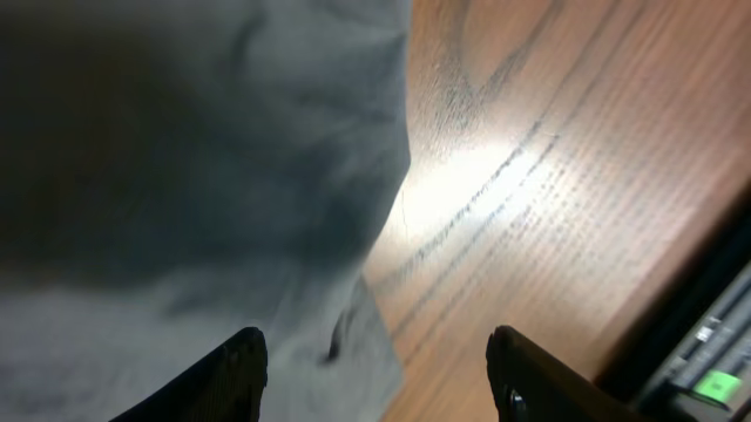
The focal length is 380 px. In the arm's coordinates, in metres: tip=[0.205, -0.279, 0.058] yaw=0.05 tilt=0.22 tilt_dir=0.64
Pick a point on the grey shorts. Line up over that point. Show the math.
Grey shorts: pixel (175, 154)
Spot straight below the gripper: (347, 241)
Gap right in the picture ≈ -0.059 m
Gap up in the picture ≈ 0.039 m
Picture right, in the arm's axes = (cos(yaw), sin(yaw)) = (cos(0.05), sin(0.05)) = (0.999, 0.050)
Picture up, in the arm's axes = (-sin(yaw), cos(yaw)) = (-0.050, 0.999)
Move = gap right × picture right + gap up × picture up = -0.059 × (0.999, 0.050) + 0.039 × (-0.050, 0.999) = (-0.061, 0.036) m
Target = tip + move = (0.205, -0.279) + (-0.061, 0.036) = (0.144, -0.243) m
Length of the move = √((-0.061)² + 0.036²) = 0.071 m
Lined up before moving (within 0.02 m)? 0.071 ≥ 0.02, so no
